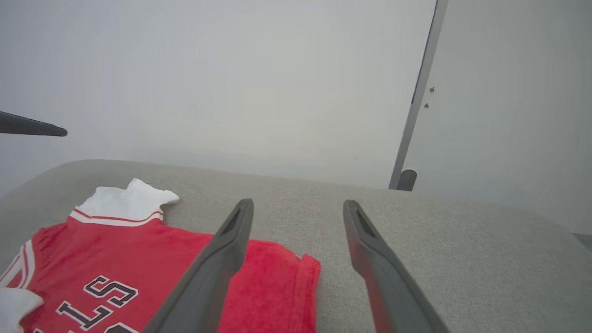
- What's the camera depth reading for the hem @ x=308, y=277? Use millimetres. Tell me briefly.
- Somewhere near 250 mm.
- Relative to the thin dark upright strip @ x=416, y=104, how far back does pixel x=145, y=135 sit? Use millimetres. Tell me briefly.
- Looks like 194 mm.
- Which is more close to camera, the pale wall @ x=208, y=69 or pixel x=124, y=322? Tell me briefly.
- The nearer one is pixel x=124, y=322.
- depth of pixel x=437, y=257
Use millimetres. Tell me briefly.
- Looks like 283 mm.
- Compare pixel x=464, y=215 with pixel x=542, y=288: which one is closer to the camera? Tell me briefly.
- Pixel x=542, y=288, I think.
